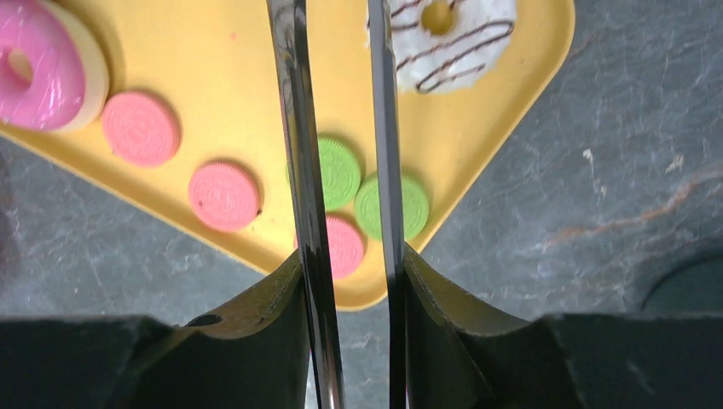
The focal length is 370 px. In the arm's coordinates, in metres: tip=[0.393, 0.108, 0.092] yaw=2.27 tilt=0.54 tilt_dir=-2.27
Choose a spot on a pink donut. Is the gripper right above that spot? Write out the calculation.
Pink donut: at (54, 102)
Where the gripper would land: (368, 194)
Offset right in the image ≈ -0.160 m
Offset up in the image ≈ 0.056 m
Image right, in the arm's axes = (cos(yaw), sin(yaw)) = (cos(2.27), sin(2.27)) = (-0.644, 0.765)
Image up, in the arm's axes = (-sin(yaw), cos(yaw)) = (-0.765, -0.644)
Move = offset right × image right + offset up × image up = -0.160 × (-0.644, 0.765) + 0.056 × (-0.765, -0.644) = (0.060, -0.158) m
Target = tip + move = (0.393, 0.108) + (0.060, -0.158) = (0.453, -0.050) m
Distance to move = √(0.060² + (-0.158)²) = 0.169 m
Lined up (within 0.02 m)? 0.169 ≥ 0.02, so no
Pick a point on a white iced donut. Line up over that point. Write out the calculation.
White iced donut: at (448, 51)
Where the gripper would land: (368, 194)
Offset right in the image ≈ 0.037 m
Offset up in the image ≈ 0.076 m
Image right, in the arm's axes = (cos(yaw), sin(yaw)) = (cos(2.27), sin(2.27)) = (-0.644, 0.765)
Image up, in the arm's axes = (-sin(yaw), cos(yaw)) = (-0.765, -0.644)
Move = offset right × image right + offset up × image up = 0.037 × (-0.644, 0.765) + 0.076 × (-0.765, -0.644) = (-0.082, -0.021) m
Target = tip + move = (0.393, 0.108) + (-0.082, -0.021) = (0.311, 0.087) m
Distance to move = √((-0.082)² + (-0.021)²) = 0.085 m
Lined up before the move (within 0.02 m)? 0.085 ≥ 0.02, so no
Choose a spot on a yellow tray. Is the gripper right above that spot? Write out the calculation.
Yellow tray: at (187, 47)
Where the gripper would land: (368, 194)
Offset right in the image ≈ -0.099 m
Offset up in the image ≈ 0.082 m
Image right, in the arm's axes = (cos(yaw), sin(yaw)) = (cos(2.27), sin(2.27)) = (-0.644, 0.765)
Image up, in the arm's axes = (-sin(yaw), cos(yaw)) = (-0.765, -0.644)
Move = offset right × image right + offset up × image up = -0.099 × (-0.644, 0.765) + 0.082 × (-0.765, -0.644) = (0.001, -0.129) m
Target = tip + move = (0.393, 0.108) + (0.001, -0.129) = (0.394, -0.021) m
Distance to move = √(0.001² + (-0.129)²) = 0.129 m
Lined up (within 0.02 m)? 0.129 ≥ 0.02, so no
